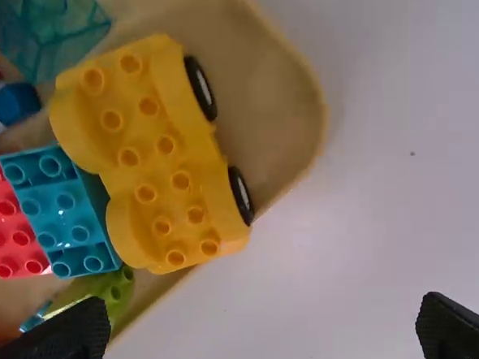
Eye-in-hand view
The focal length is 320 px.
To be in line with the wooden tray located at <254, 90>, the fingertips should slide 0.3 cm left.
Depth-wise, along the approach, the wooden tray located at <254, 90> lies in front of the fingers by 7.9 cm.
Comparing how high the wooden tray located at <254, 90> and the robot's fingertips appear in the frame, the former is higher.
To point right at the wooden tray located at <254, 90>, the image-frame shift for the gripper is up.
